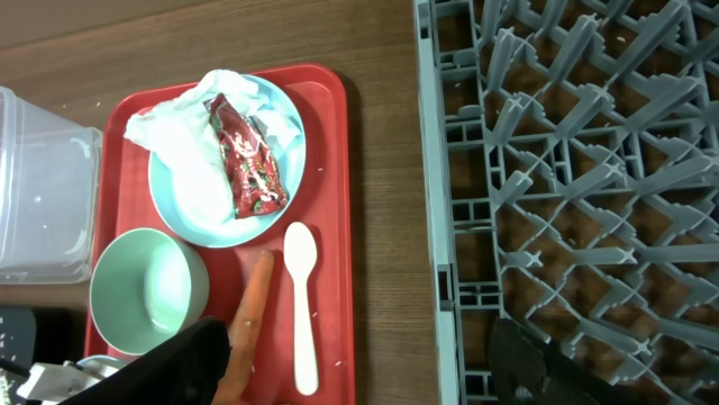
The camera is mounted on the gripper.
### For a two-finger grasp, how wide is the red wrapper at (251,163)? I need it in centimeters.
4.8

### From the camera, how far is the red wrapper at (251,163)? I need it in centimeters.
37.0

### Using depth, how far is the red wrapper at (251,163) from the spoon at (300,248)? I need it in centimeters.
10.0

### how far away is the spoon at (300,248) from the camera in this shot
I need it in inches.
13.9

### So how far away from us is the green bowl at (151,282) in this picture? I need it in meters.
0.398

